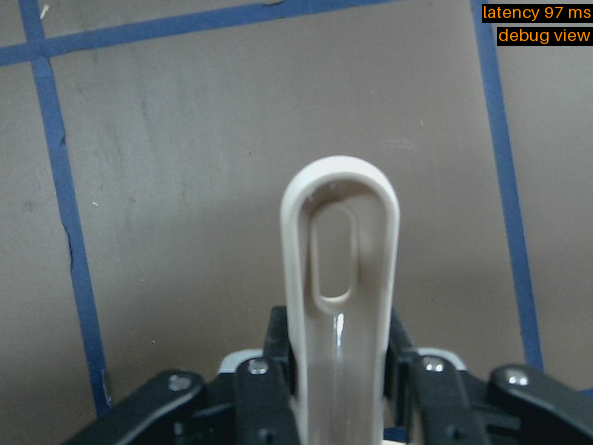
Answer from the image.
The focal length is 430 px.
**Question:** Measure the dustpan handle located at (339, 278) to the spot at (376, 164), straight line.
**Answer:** Approximately 6.5 cm

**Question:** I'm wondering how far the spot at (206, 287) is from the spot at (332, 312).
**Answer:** Approximately 10.3 cm

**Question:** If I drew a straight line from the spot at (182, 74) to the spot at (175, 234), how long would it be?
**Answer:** Approximately 8.6 cm

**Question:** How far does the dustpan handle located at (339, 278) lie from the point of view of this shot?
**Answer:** Approximately 23.7 cm

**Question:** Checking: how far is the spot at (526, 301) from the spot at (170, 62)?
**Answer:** Approximately 23.5 cm

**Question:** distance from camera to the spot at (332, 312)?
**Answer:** Approximately 15.4 cm

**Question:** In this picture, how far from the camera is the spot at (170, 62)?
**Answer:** Approximately 23.3 cm

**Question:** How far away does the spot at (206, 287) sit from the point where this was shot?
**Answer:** Approximately 23.6 cm

